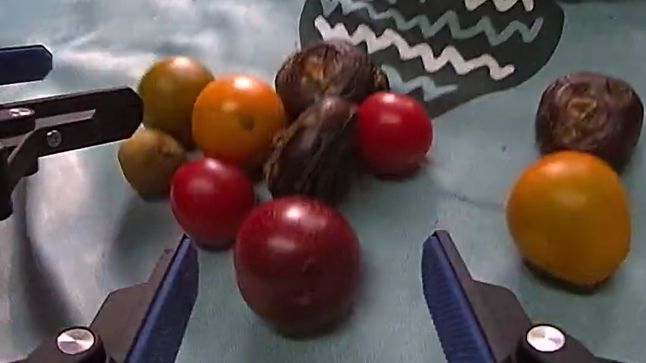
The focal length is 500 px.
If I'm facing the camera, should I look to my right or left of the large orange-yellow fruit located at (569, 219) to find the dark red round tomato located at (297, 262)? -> right
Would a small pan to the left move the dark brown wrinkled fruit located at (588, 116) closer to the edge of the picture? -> yes
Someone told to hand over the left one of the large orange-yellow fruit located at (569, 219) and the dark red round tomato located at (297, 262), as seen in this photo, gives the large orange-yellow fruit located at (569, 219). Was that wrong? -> yes
